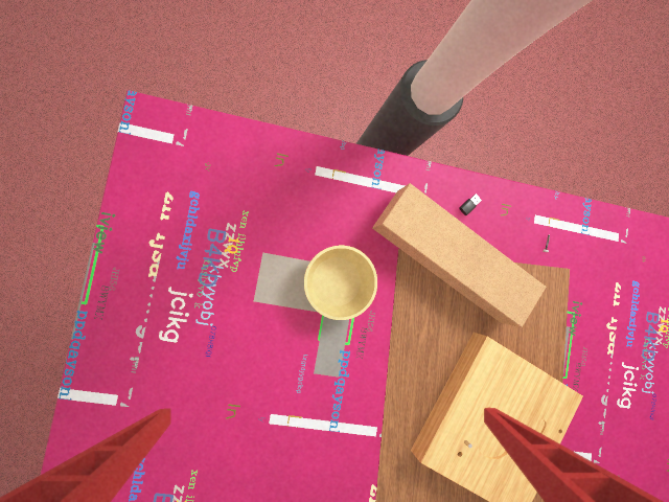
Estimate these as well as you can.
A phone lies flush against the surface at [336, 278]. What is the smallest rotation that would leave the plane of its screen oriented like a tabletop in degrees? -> 0
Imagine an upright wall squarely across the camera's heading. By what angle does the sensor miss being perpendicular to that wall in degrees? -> 10
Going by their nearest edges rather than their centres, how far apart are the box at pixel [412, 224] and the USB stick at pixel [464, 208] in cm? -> 3.0
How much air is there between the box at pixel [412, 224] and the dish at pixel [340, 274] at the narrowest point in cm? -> 4.0
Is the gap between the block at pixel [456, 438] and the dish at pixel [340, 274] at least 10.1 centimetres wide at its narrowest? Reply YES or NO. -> YES
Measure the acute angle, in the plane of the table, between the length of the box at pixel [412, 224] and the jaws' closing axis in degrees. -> 35
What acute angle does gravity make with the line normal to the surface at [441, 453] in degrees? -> 0
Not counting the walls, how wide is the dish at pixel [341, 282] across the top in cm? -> 8.3
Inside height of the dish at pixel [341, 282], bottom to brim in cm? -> 3.6
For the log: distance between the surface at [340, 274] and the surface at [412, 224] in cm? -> 11.2
